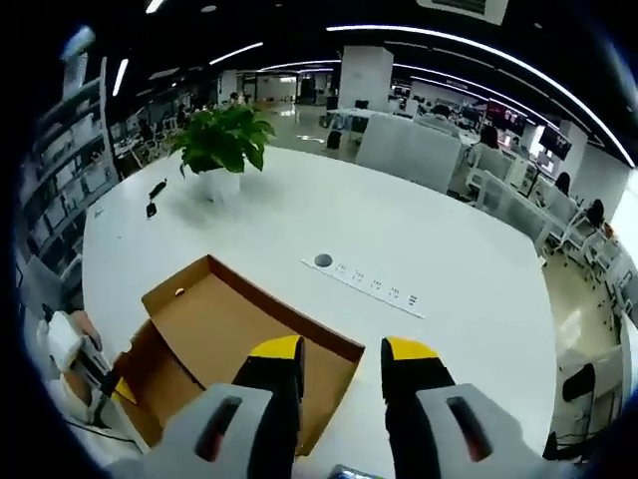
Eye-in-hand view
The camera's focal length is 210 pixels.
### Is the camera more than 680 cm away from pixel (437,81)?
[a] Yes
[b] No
[b] No

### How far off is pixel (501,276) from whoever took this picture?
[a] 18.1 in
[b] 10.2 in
[a] 18.1 in

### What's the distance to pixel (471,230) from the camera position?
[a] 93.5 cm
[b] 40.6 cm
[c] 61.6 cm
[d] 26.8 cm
[c] 61.6 cm

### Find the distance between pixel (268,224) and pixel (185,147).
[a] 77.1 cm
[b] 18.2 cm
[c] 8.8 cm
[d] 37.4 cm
[d] 37.4 cm

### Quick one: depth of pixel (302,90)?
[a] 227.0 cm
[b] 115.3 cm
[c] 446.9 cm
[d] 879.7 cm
[c] 446.9 cm

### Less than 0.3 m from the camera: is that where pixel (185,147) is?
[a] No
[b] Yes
[a] No

